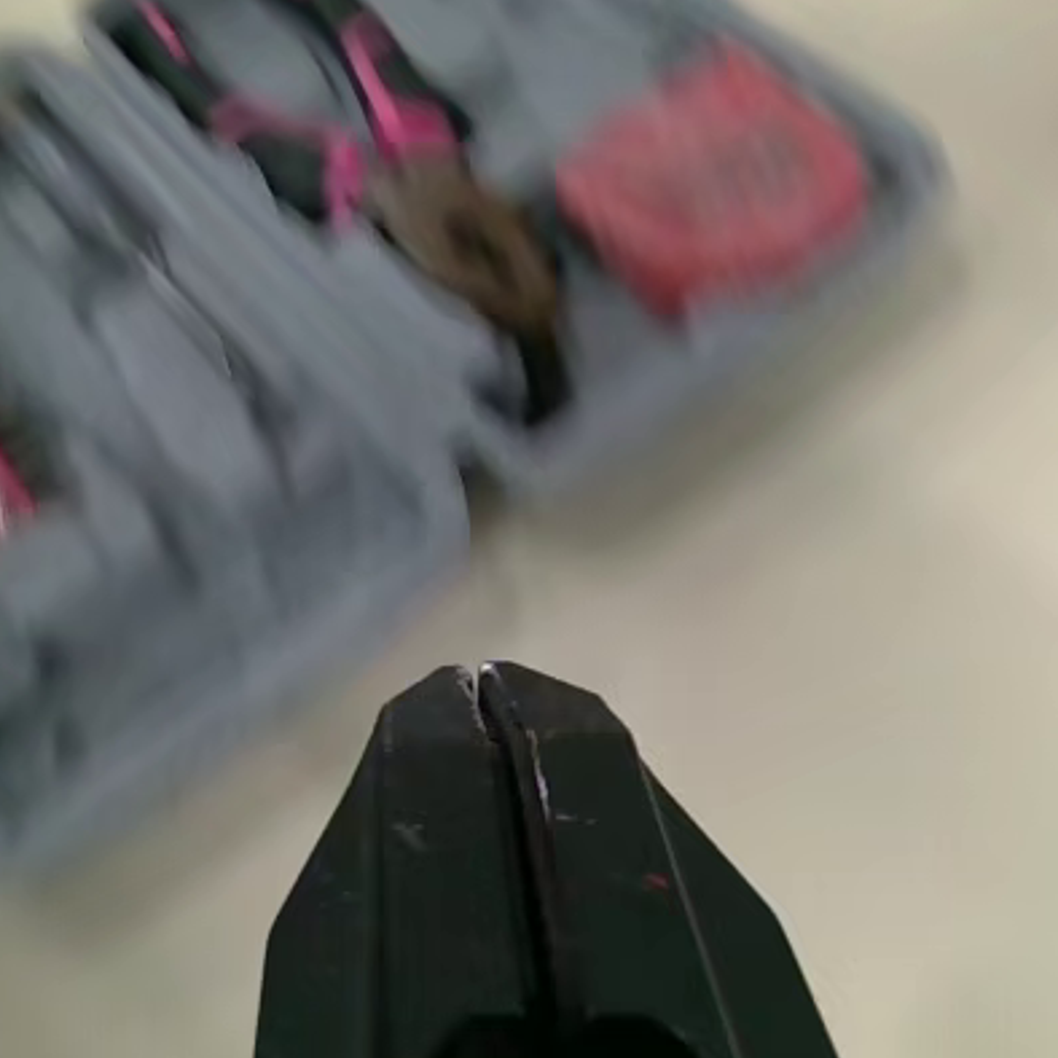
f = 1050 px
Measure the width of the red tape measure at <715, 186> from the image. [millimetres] About 58 millimetres across.
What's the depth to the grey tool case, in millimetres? It's 223 millimetres away.
